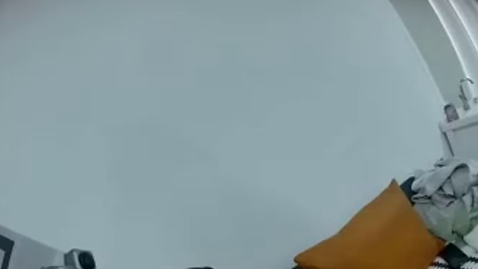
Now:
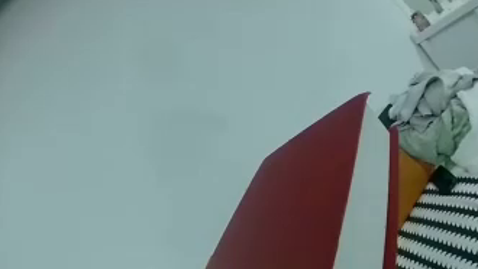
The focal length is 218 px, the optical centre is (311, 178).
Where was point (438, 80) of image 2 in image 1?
[465, 167]
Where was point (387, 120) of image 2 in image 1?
[409, 191]
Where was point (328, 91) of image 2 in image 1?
[365, 149]
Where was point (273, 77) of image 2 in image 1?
[323, 119]
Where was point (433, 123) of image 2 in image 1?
[454, 203]
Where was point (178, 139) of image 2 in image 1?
[219, 141]
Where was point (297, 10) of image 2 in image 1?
[357, 70]
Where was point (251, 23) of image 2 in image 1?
[318, 66]
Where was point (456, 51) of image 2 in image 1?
[476, 147]
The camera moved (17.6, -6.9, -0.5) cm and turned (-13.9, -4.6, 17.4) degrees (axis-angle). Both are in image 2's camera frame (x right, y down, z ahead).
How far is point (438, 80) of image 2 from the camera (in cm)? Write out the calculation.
Same point in image 1: (465, 167)
Lens distortion: too large to triangulate
Depth ≈ 73.6 cm
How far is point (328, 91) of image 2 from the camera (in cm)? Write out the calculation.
Same point in image 1: (365, 149)
Lens distortion: small
Without the rotation = (365, 149) rotated by (13.9, 4.6, -17.4) degrees = (368, 72)
Shift in x = 368 − 328 = 40 px
Pixels from centre = 368 − 311 = 57 px
Depth = (focal length × move right − pixels from centre × move ahead) / shift = (218 × 17.6 − 57 × (-0.5)) / 40 = (3836.8 − (-28.5)) / 40 = 3865.3 / 40 = 96.6 cm
